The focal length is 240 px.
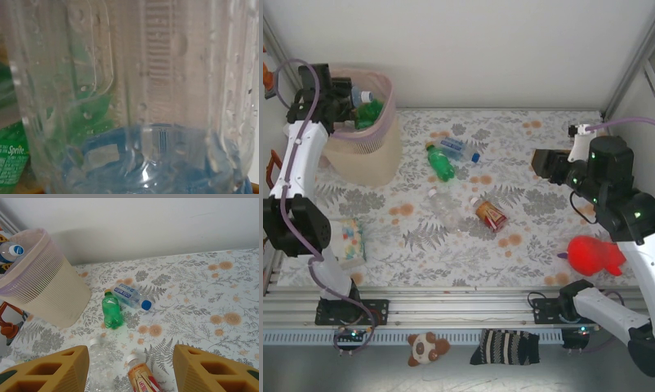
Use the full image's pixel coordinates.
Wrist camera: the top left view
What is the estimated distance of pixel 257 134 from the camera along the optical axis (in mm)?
361

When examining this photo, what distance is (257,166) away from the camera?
0.38 m

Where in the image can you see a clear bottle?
(145, 110)

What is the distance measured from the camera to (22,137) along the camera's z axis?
158 millimetres

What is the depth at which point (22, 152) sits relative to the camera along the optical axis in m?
0.16
